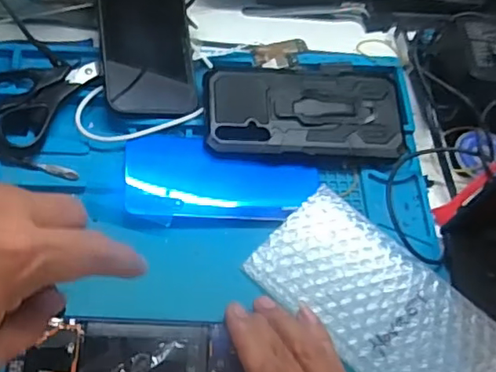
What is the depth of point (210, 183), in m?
0.43
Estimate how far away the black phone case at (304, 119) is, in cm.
44.7
